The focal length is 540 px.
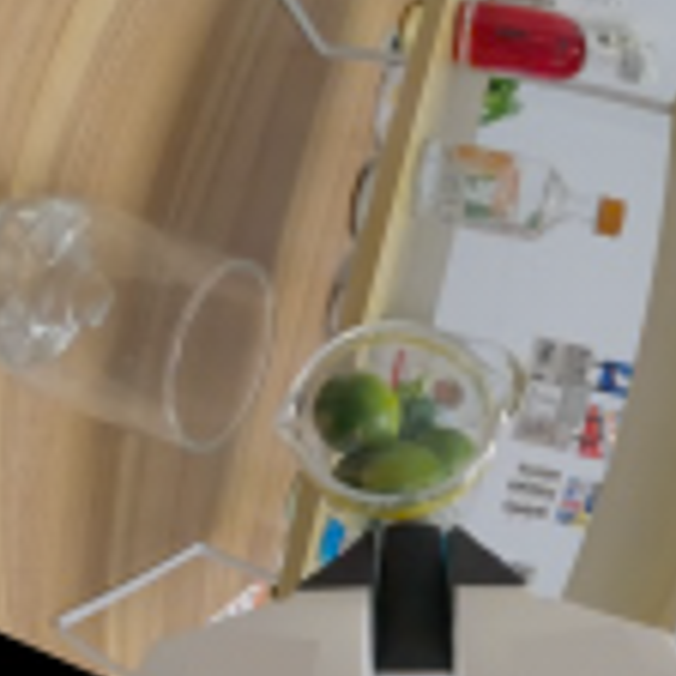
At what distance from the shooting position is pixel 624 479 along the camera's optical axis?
0.299 meters

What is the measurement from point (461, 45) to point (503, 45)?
0.022m

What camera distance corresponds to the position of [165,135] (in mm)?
289

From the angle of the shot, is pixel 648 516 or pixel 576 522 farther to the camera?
pixel 576 522

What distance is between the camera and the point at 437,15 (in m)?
0.203

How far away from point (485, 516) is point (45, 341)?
2.050m

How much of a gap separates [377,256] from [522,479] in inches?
75.91

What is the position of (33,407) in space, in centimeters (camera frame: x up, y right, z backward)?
(-4.1, -16.3, -24.6)

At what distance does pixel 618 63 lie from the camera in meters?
1.161

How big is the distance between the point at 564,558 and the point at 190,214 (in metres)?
2.057

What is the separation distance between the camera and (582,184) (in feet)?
6.081

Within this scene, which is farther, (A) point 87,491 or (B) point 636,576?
(A) point 87,491

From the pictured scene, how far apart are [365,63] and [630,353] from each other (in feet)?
5.584

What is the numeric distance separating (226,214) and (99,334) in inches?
10.30

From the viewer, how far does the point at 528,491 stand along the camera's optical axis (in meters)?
1.903

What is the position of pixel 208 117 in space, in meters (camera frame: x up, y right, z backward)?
(0.143, -0.089, -0.322)

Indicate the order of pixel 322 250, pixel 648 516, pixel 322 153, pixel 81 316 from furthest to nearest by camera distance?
pixel 322 250 > pixel 322 153 > pixel 648 516 > pixel 81 316

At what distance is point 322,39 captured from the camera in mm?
428

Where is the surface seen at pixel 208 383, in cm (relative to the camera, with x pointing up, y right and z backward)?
(-1.7, -4.7, -18.8)

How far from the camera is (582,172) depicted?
1.854 metres

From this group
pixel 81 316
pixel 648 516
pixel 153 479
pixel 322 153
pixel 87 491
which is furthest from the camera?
pixel 322 153

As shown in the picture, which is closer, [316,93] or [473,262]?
[316,93]

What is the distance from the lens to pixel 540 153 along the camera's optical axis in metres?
1.907
